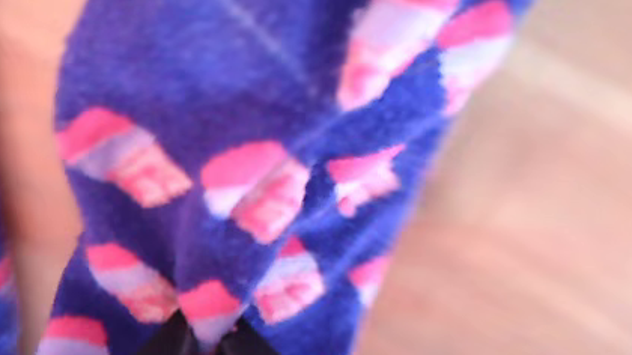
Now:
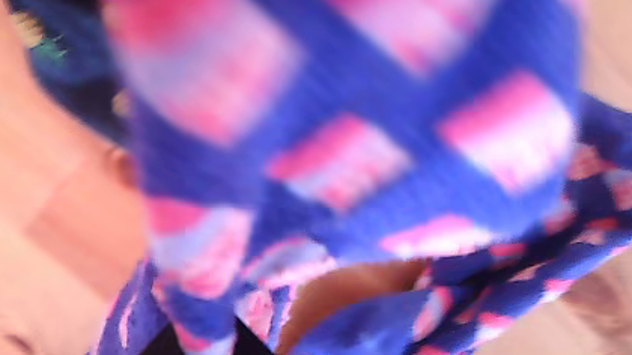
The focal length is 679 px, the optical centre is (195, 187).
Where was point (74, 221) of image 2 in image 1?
out of view
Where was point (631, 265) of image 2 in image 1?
out of view
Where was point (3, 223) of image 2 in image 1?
out of view
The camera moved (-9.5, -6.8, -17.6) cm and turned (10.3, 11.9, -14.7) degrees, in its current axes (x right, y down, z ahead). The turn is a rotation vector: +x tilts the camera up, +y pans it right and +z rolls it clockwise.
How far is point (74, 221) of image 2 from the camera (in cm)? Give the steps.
In image 1: out of view, so can't triangulate
Estimated depth ≈ 31.7 cm
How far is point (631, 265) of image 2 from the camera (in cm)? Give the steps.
In image 1: out of view, so can't triangulate
Estimated depth ≈ 31.8 cm
